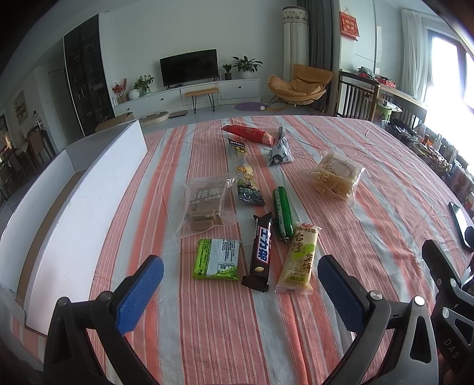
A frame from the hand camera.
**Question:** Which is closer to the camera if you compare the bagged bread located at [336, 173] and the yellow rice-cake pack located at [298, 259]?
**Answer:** the yellow rice-cake pack

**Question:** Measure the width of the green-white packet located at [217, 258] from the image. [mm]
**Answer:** approx. 50mm

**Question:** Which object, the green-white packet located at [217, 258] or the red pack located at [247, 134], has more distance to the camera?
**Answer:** the red pack

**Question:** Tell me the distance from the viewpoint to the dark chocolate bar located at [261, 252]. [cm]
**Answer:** approx. 20.1cm

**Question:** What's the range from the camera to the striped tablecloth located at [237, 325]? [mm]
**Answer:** approx. 159mm

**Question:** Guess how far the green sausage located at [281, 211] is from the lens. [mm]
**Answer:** approx. 242mm

